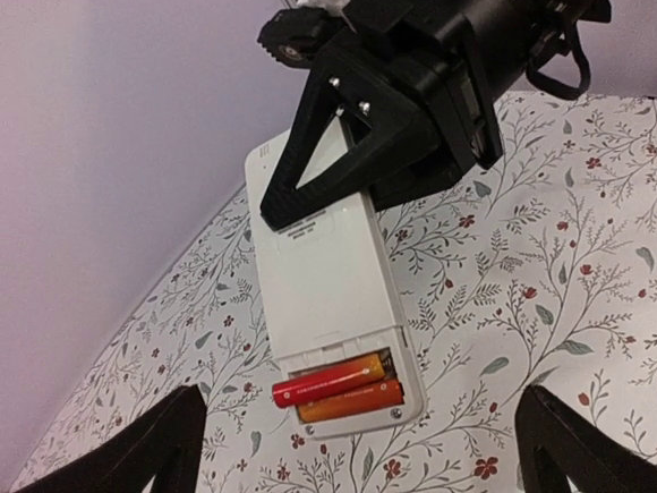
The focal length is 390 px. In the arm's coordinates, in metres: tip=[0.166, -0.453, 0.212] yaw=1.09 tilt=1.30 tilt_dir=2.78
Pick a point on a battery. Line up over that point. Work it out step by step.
Battery: pixel (378, 396)
Going straight down, the gripper lands at: (477, 489)
Offset right in the picture ≈ -0.006 m
Offset up in the picture ≈ 0.017 m
Picture right, in the arm's axes = (cos(yaw), sin(yaw)) = (cos(1.09), sin(1.09)) = (0.462, 0.887)
Picture up, in the arm's axes = (-sin(yaw), cos(yaw)) = (-0.887, 0.462)
Move = offset right × picture right + offset up × picture up = -0.006 × (0.462, 0.887) + 0.017 × (-0.887, 0.462) = (-0.018, 0.003) m
Goal = tip + move = (0.166, -0.453) + (-0.018, 0.003) = (0.148, -0.450) m
Length of the move = √((-0.018)² + 0.003²) = 0.018 m
Lined up before the move (within 0.02 m)? 0.018 < 0.02, so yes
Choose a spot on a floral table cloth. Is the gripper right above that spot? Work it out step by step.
Floral table cloth: pixel (555, 271)
Going straight down, the gripper lands at: (477, 489)
Offset right in the picture ≈ 0.101 m
Offset up in the picture ≈ 0.169 m
Picture right, in the arm's axes = (cos(yaw), sin(yaw)) = (cos(1.09), sin(1.09)) = (0.462, 0.887)
Picture up, in the arm's axes = (-sin(yaw), cos(yaw)) = (-0.887, 0.462)
Move = offset right × picture right + offset up × picture up = 0.101 × (0.462, 0.887) + 0.169 × (-0.887, 0.462) = (-0.103, 0.168) m
Goal = tip + move = (0.166, -0.453) + (-0.103, 0.168) = (0.063, -0.285) m
Length of the move = √((-0.103)² + 0.168²) = 0.197 m
Lined up (within 0.02 m)? 0.197 ≥ 0.02, so no
